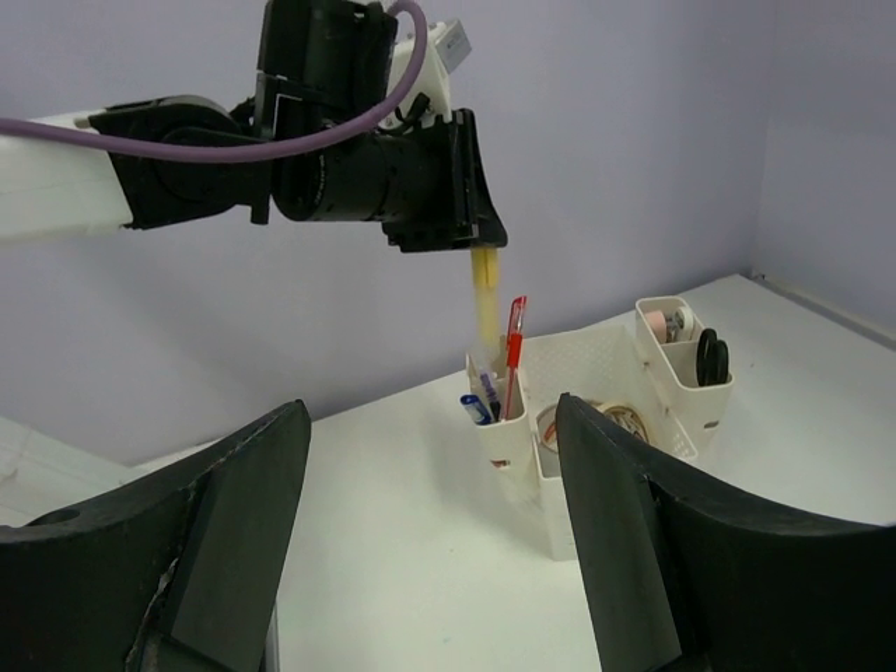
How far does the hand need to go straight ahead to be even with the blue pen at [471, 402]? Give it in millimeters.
156 millimeters

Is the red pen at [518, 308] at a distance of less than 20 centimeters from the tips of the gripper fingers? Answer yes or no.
no

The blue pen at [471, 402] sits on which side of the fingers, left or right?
right

